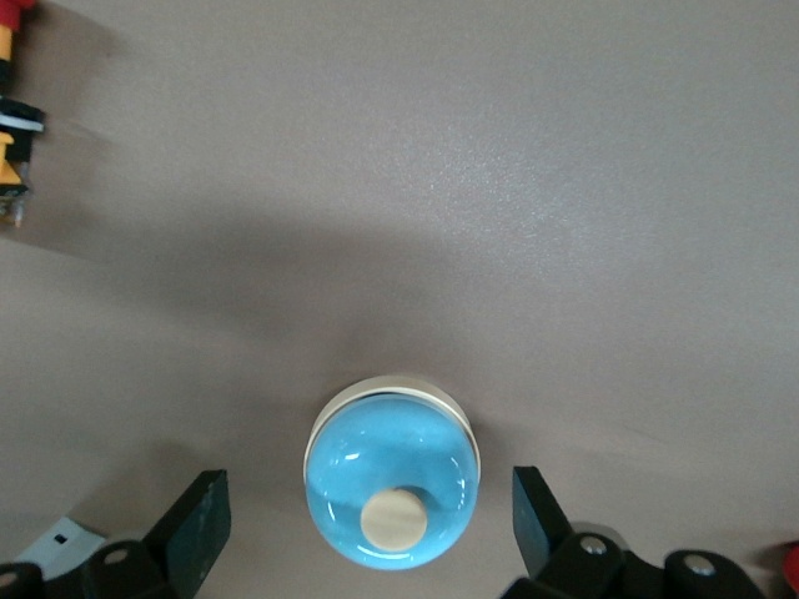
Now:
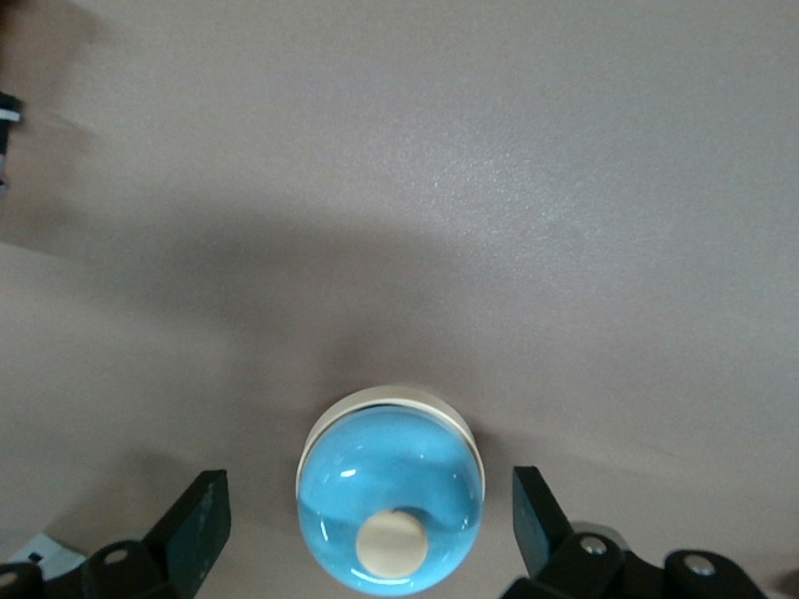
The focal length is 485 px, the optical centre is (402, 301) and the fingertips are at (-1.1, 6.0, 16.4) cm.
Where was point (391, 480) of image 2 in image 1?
[393, 462]
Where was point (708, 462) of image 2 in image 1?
[690, 445]
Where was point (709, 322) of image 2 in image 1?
[690, 313]
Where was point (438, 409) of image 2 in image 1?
[436, 397]
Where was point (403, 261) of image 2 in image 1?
[402, 258]
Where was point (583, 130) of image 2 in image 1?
[570, 134]
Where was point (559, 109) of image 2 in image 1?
[547, 114]
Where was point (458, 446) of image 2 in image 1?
[455, 431]
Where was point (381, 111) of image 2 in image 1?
[380, 118]
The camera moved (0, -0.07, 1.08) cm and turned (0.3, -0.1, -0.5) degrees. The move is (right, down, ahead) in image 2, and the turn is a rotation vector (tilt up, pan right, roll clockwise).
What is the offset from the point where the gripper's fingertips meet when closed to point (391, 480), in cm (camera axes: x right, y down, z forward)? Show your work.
In image 1: (393, 462)
Lens distortion: small
Without the rotation = (393, 462) rotated by (-0.3, 0.1, 0.5) degrees = (392, 465)
Parallax in y = 465 - 480 = -15 px
Pixels from centre = 465 - 301 = 164 px
Depth = (focal length * move down - pixels from centre * move ahead) / parallax = (485 * (-0.07) - 164 * 1.08) / (-15) = (-33.95 - 177.12) / (-15) = -211.07 / (-15) = 14.1 cm
Right of the camera = (x - centre x) * depth / focal length = (391 - 402) * 14.1 / 485 = -0.3 cm
Down from the camera = (y - centre y) * depth / focal length = (480 - 301) * 14.1 / 485 = 5.2 cm
Offset = (right, down, depth) - fingertips = (-0.3, 5.2, 14.1) - (-1.1, 6.0, 16.4) = (0.8, -0.8, -2.3) cm
Between the fingers? yes
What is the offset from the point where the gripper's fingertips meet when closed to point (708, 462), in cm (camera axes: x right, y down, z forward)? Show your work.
In image 1: (690, 445)
Lens distortion: small
Without the rotation = (690, 445) rotated by (-0.3, 0.1, 0.5) degrees = (690, 450)
Parallax in x = 690 - 708 = -18 px
Pixels from centre = 690 - 402 = 288 px
Depth = (focal length * move right - pixels from centre * move ahead) / parallax = (485 * 0 - 288 * 1.08) / (-18) = (0 - 311.04) / (-18) = -311.04 / (-18) = 17.3 cm
Right of the camera ≈ 11.1 cm
Down from the camera ≈ 5.8 cm
Offset = (right, down, depth) - fingertips = (11.1, 5.8, 17.3) - (-1.1, 6.0, 16.4) = (12.2, -0.2, 0.9) cm
Between the fingers? no
